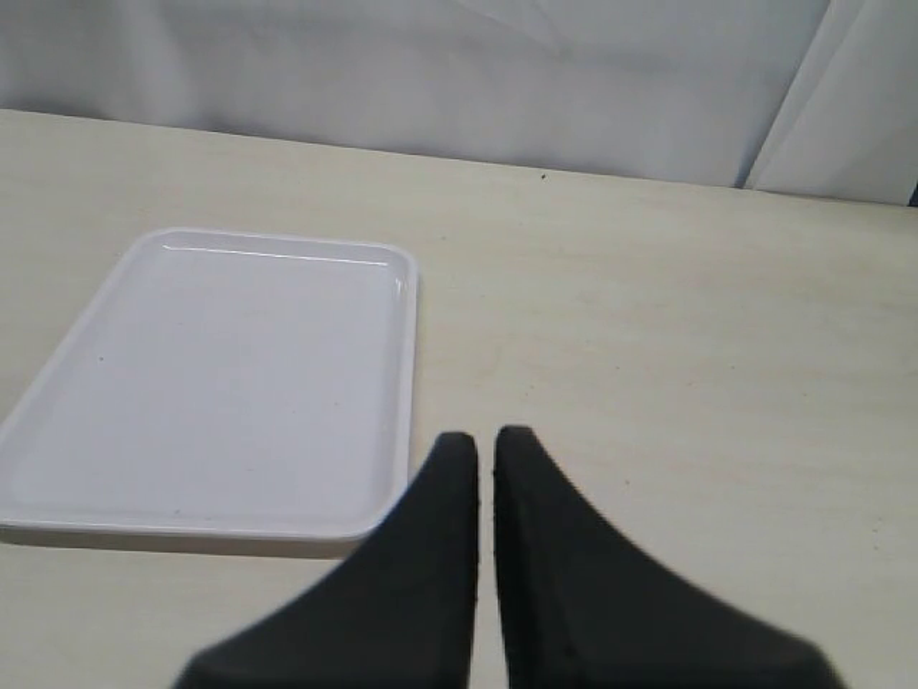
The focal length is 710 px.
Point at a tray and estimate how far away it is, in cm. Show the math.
Location: (224, 395)
Edges: (37, 376), (411, 392)
Span in pixels = √((411 − 37)² + (392 − 376)²) = 374 px
Real span ≈ 20.3 cm
Depth = focal length × real span ÷ span in pixels = 710 × 20.3 ÷ 374 = 38.5 cm
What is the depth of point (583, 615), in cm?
6.2
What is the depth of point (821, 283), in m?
0.597
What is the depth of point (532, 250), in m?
0.588
